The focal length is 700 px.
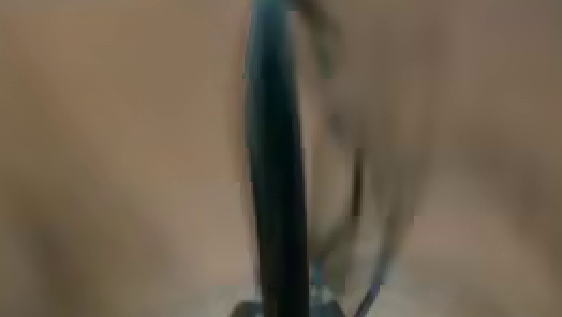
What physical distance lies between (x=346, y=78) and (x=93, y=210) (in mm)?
185

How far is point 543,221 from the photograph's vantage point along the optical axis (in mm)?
398

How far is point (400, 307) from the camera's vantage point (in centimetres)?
40.5

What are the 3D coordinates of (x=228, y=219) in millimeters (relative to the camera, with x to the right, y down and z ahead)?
(-33, 37, 436)

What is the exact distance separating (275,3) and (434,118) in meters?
0.130

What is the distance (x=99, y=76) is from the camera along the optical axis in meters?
0.473

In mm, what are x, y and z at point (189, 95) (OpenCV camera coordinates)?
(-60, -42, 457)

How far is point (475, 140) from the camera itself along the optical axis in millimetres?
414

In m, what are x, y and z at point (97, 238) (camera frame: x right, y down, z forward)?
(-0.118, 0.051, 0.450)

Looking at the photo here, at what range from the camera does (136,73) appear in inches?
18.42

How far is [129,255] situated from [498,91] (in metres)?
0.250

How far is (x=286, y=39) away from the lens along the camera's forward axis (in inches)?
17.78

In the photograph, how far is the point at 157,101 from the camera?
0.461m

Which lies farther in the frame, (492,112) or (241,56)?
(241,56)

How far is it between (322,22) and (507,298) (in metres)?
0.202

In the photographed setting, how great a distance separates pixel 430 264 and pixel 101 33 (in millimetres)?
268

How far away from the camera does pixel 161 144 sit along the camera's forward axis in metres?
0.454

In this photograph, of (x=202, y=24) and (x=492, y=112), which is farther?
(x=202, y=24)

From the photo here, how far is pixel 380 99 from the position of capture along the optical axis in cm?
43.1

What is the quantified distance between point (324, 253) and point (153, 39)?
0.607 ft
